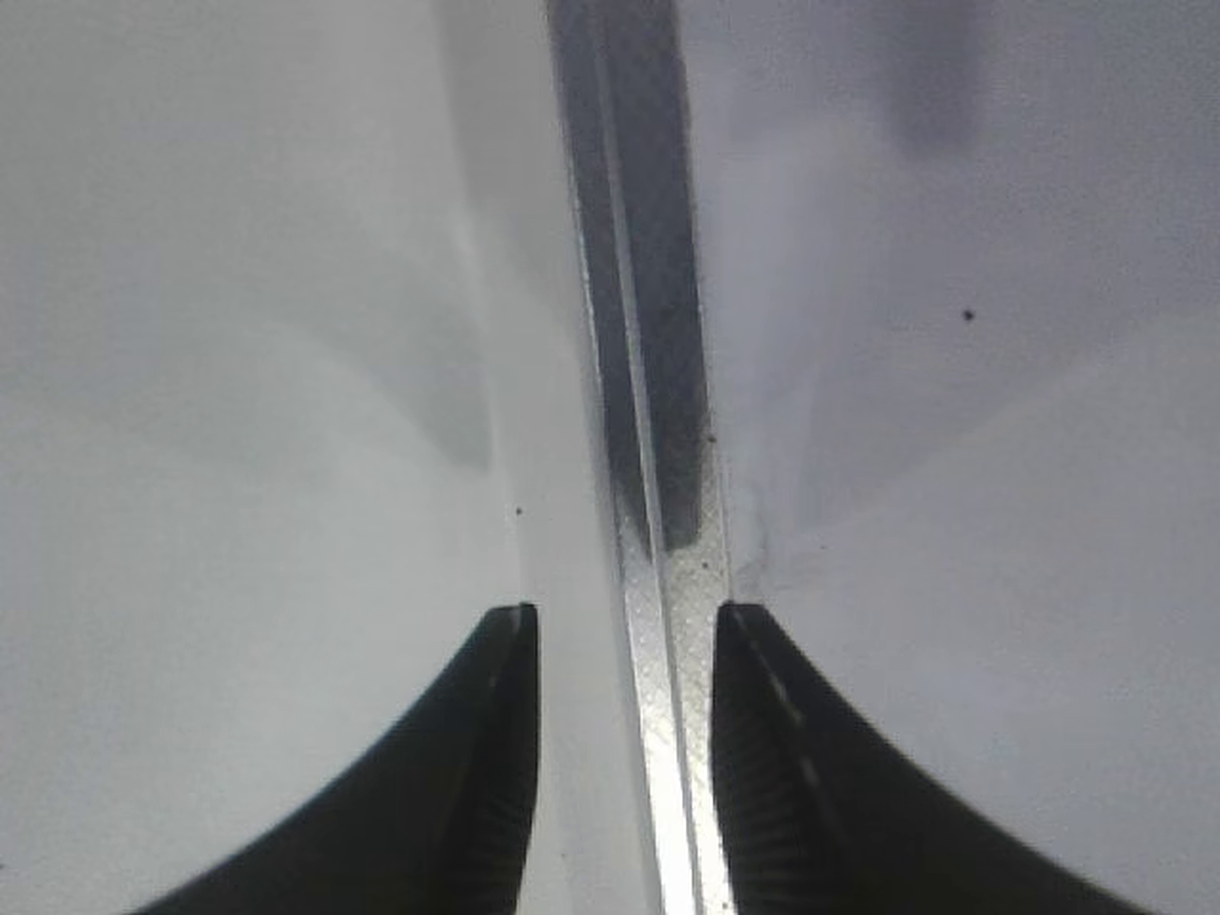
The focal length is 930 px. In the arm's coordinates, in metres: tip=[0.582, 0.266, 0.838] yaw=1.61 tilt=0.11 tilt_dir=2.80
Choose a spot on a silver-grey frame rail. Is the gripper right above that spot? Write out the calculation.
Silver-grey frame rail: at (658, 574)
Where the gripper would land: (617, 572)
Error right in the picture ≈ 0.007 m
Error up in the picture ≈ 0.000 m
Picture right, in the arm's axes = (cos(yaw), sin(yaw)) = (cos(1.61), sin(1.61)) = (-0.039, 0.999)
Picture up, in the arm's axes = (-sin(yaw), cos(yaw)) = (-0.999, -0.039)
Move = error right × picture right + error up × picture up = 0.007 × (-0.039, 0.999) + 0.000 × (-0.999, -0.039) = (0.000, 0.007) m
Target = tip + move = (0.582, 0.266) + (0.000, 0.007) = (0.582, 0.273) m
Distance to move = √(0.000² + 0.007²) = 0.007 m
Lined up (within 0.02 m)? 0.007 < 0.02, so yes
